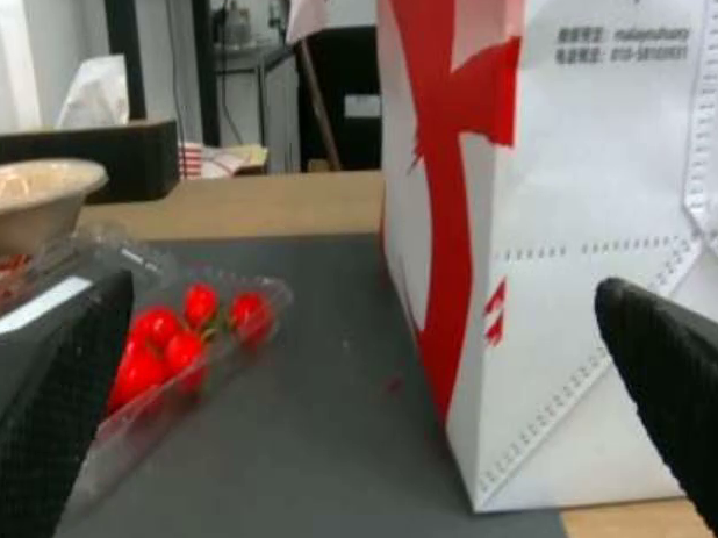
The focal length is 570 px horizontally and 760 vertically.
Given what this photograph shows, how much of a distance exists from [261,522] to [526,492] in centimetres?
12.7

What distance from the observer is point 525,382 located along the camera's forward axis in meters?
0.25

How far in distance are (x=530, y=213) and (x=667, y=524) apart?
0.13 m

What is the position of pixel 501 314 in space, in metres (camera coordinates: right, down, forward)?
(0.060, 0.014, 0.243)

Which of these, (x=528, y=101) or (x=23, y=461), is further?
(x=528, y=101)

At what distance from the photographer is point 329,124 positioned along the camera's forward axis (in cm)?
281.9

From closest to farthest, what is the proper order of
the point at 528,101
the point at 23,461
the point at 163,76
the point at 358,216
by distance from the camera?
the point at 23,461 → the point at 528,101 → the point at 358,216 → the point at 163,76

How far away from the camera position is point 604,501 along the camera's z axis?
0.28 metres

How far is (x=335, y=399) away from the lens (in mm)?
354

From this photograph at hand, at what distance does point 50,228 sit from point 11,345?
482 mm

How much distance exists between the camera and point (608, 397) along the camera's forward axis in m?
0.26

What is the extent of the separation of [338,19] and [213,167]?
62.95 inches

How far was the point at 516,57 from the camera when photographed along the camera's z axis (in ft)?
0.71

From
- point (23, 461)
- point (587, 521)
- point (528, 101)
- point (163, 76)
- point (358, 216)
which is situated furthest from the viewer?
point (163, 76)

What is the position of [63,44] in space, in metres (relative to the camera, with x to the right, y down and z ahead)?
(-0.484, -0.275, 0.878)

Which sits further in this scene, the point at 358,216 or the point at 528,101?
the point at 358,216

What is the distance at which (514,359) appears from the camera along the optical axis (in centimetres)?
24.9

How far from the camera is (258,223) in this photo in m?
0.64

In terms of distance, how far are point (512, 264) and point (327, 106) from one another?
2650 mm

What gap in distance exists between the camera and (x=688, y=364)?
0.10m

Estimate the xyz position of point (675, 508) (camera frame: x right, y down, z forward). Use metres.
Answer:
(0.150, 0.086, 0.279)

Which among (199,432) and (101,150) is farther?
(101,150)
